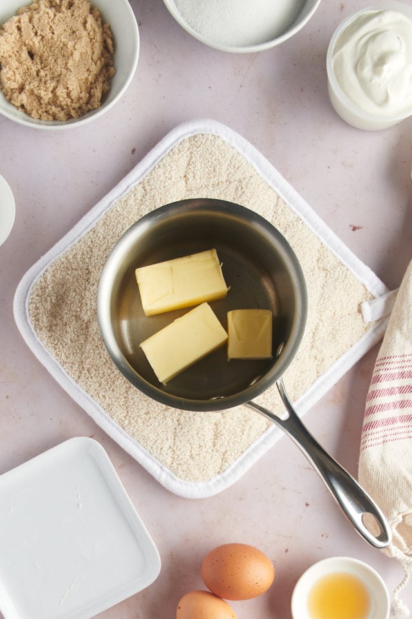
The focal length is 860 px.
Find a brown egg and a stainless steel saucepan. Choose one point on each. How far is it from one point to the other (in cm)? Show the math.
Brown egg: pixel (237, 571), depth ≈ 68.9 cm
Stainless steel saucepan: pixel (249, 289), depth ≈ 68.5 cm
Gap across the image ≈ 22.6 cm
Depth gap = 68.9 - 68.5 = 0.4 cm
Total distance = √(gap across the image² + depth gap²) = √(22.6² + 0.4²) = 22.6 cm
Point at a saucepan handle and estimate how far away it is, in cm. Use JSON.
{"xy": [332, 476], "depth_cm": 63.9}
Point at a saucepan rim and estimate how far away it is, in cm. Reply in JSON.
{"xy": [288, 343], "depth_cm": 61.8}
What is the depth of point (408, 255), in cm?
74.2
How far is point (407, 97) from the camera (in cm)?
68.7
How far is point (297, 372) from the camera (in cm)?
71.9
